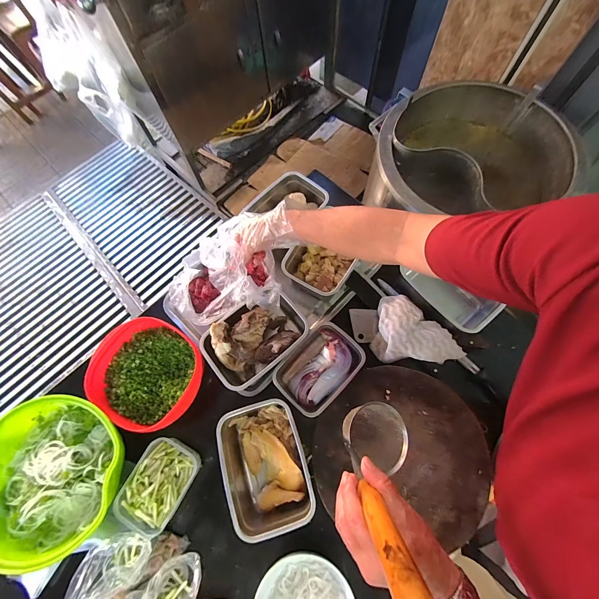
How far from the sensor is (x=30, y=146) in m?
1.924

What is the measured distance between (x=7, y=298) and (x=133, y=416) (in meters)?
1.563

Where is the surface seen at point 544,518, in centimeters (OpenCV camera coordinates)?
(23.4, 21.0, 26.8)

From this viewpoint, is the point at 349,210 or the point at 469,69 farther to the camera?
the point at 469,69

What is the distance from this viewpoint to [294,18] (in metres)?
1.418

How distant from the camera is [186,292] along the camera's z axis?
495mm

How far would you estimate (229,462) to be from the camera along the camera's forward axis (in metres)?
0.577

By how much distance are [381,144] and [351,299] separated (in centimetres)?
41.5

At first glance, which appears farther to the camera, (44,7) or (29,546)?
(44,7)

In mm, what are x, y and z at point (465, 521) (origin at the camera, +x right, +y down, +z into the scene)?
(300, 401, 506)

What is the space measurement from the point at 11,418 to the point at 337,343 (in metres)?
0.666

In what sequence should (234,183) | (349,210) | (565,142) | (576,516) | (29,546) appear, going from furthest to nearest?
(234,183) → (565,142) → (29,546) → (349,210) → (576,516)

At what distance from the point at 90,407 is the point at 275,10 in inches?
72.60

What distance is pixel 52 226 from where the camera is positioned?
165.3cm

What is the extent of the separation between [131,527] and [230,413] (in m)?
0.265

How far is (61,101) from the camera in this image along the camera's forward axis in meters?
2.008

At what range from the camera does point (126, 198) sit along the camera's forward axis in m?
1.699

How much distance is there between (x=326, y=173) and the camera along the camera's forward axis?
5.382 ft

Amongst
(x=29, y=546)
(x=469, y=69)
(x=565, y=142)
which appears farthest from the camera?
(x=469, y=69)

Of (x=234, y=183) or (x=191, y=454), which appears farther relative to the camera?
(x=234, y=183)

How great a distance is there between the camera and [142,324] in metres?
0.624

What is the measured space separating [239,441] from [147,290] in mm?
1143

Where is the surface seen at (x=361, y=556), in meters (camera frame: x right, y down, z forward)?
(0.062, 0.256, 0.280)
